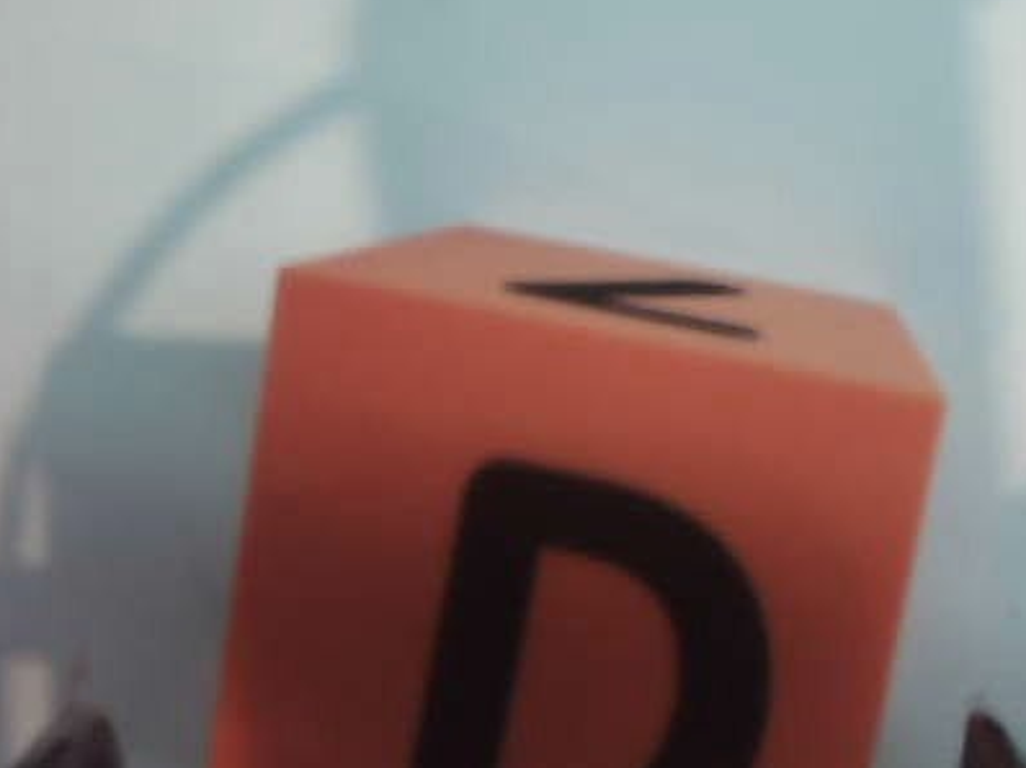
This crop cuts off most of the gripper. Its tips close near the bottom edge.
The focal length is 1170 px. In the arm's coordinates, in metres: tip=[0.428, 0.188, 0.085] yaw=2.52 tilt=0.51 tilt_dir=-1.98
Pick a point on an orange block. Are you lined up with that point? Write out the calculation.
Orange block: at (586, 508)
Going straight down, the gripper lands at: (534, 740)
Error right in the picture ≈ 0.006 m
Error up in the picture ≈ 0.021 m
Picture right, in the arm's axes = (cos(yaw), sin(yaw)) = (cos(2.52), sin(2.52)) = (-0.813, 0.582)
Picture up, in the arm's axes = (-sin(yaw), cos(yaw)) = (-0.582, -0.813)
Move = error right × picture right + error up × picture up = 0.006 × (-0.813, 0.582) + 0.021 × (-0.582, -0.813) = (-0.017, -0.014) m
Target = tip + move = (0.428, 0.188) + (-0.017, -0.014) = (0.411, 0.174) m
Distance to move = √((-0.017)² + (-0.014)²) = 0.022 m
Lined up (within 0.02 m)? 0.022 ≥ 0.02, so no
